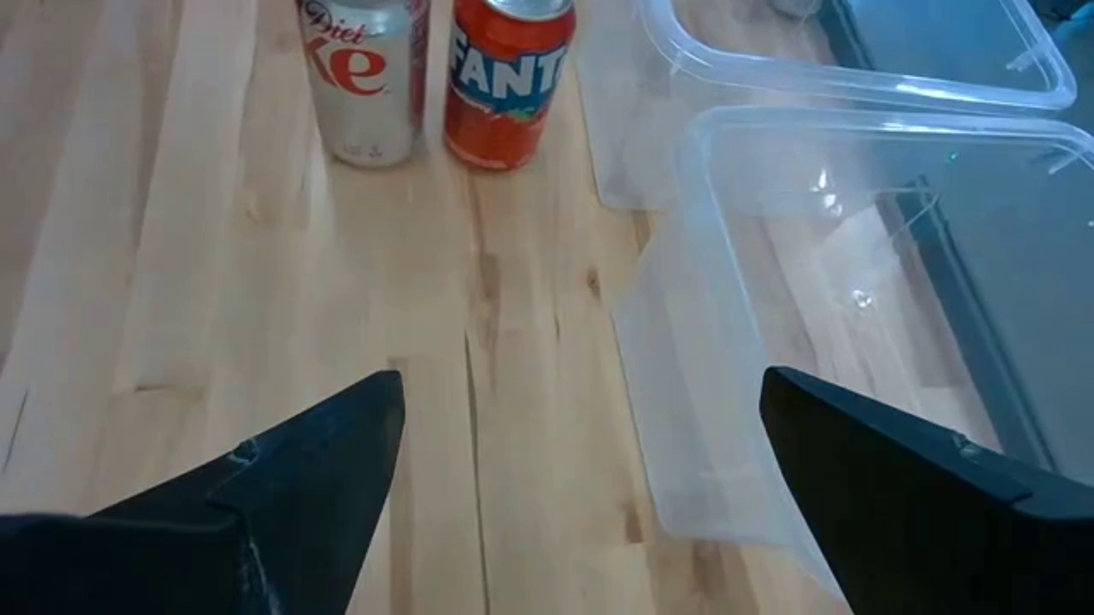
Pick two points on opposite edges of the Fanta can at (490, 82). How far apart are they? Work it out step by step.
Physical size ≈ 6.0 cm
Edges: (449, 79), (556, 87)
Apparent size = √((556 - 449)² + (87 - 79)²) = 107 px
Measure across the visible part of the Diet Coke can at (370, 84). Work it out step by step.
Physical size ≈ 5.9 cm
Edges: (310, 84), (423, 84)
Apparent size = 423 - 310 = 113 px
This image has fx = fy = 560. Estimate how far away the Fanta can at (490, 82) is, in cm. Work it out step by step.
Distance = focal length · physical size / apparent size = 560 · 6.0 / 107 = 31.4 cm
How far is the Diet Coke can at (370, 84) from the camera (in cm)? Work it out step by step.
Distance = focal length · physical size / apparent size = 560 · 5.9 / 113 = 29.2 cm
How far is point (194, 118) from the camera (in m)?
0.340
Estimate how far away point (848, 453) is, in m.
0.087
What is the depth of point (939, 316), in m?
0.414
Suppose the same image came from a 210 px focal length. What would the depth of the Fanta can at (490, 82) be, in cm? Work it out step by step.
Distance = focal length · physical size / apparent size = 210 · 6.0 / 107 = 11.8 cm
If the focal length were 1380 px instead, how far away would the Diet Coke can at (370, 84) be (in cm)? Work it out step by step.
Distance = focal length · physical size / apparent size = 1380 · 5.9 / 113 = 72.1 cm
